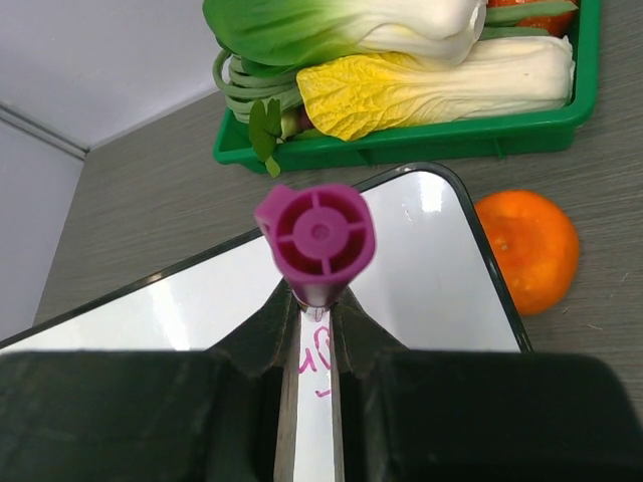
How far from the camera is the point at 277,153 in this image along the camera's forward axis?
39.1 centimetres

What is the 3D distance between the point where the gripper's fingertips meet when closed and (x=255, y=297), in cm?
9.6

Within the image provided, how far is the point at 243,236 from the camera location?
23.8cm

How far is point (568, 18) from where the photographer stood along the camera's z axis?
29.6 centimetres

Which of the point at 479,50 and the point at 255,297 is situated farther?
the point at 479,50

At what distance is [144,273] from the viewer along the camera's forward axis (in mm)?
554

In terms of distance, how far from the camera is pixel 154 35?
56.9 cm

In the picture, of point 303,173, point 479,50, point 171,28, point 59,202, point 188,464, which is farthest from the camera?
point 59,202

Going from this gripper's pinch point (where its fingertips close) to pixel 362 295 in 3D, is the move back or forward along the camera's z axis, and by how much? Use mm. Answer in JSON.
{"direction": "forward", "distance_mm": 70}

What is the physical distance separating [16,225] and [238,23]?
664mm

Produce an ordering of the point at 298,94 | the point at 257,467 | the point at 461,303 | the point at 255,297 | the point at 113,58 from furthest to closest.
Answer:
the point at 113,58, the point at 298,94, the point at 255,297, the point at 461,303, the point at 257,467

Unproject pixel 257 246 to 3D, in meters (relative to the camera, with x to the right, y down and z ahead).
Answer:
(-0.039, 0.003, 0.235)

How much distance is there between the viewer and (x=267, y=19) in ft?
1.034

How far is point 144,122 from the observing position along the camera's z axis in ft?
2.415

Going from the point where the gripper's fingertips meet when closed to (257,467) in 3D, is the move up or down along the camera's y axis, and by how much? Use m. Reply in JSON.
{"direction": "down", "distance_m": 0.017}

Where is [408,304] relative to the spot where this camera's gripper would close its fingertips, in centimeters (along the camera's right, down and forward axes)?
(4.9, 1.7, 6.3)

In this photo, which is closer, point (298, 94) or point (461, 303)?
point (461, 303)

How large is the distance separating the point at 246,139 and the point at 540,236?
348 millimetres

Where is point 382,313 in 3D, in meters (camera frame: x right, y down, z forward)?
(0.033, 0.040, 0.216)

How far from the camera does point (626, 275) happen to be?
0.851ft

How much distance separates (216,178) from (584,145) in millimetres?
421

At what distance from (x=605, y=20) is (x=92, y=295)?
28.02 inches

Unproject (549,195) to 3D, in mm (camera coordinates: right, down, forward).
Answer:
(175, -35, 303)

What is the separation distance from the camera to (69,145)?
2.708ft

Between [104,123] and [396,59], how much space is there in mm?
687

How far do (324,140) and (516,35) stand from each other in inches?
6.78

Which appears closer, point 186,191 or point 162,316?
point 162,316
